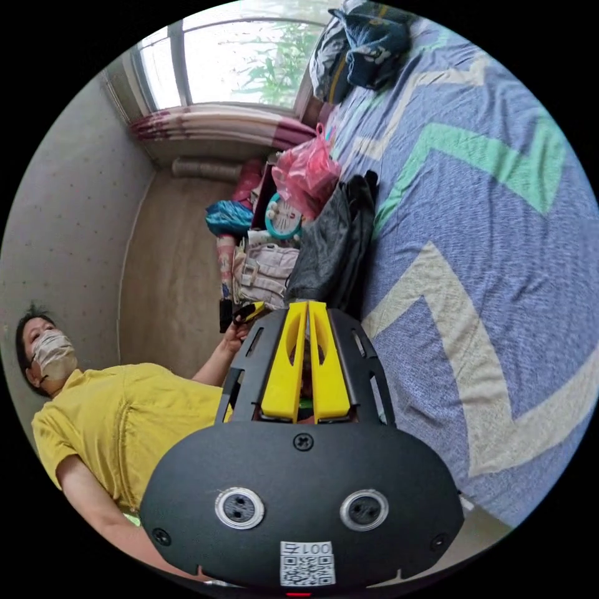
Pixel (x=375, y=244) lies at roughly 14 in from the camera.
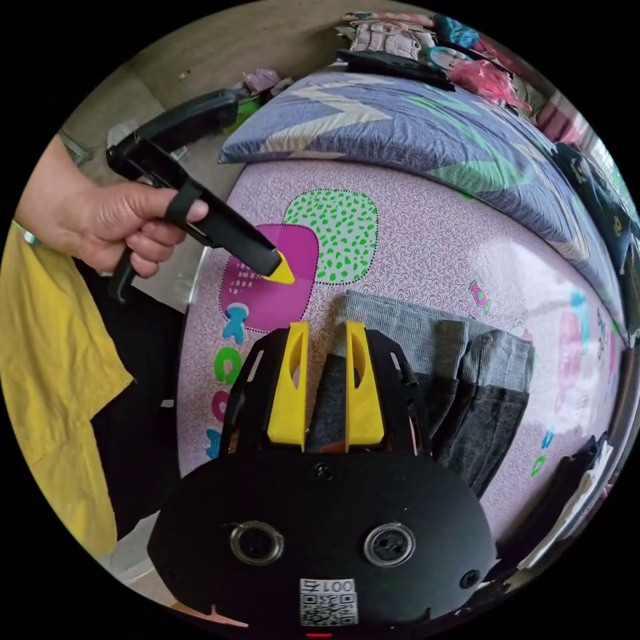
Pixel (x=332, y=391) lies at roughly 6 in from the camera.
